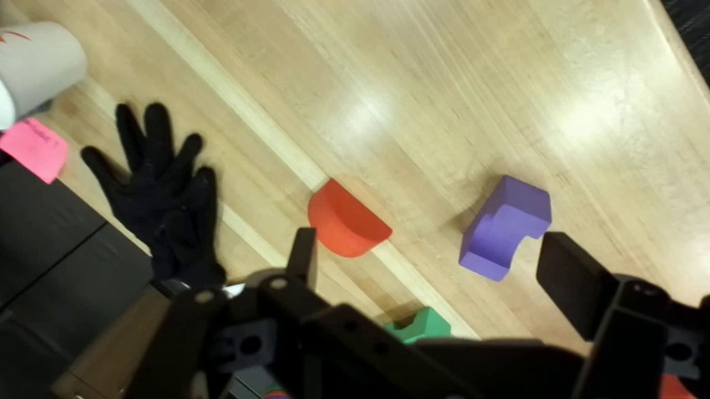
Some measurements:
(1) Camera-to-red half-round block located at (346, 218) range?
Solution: 36.1 centimeters
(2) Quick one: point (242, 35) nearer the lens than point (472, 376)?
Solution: no
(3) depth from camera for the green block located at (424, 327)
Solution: 42.1 centimeters
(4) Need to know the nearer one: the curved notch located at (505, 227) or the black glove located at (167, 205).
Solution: the curved notch
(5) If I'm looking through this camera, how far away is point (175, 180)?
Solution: 41.4 centimeters
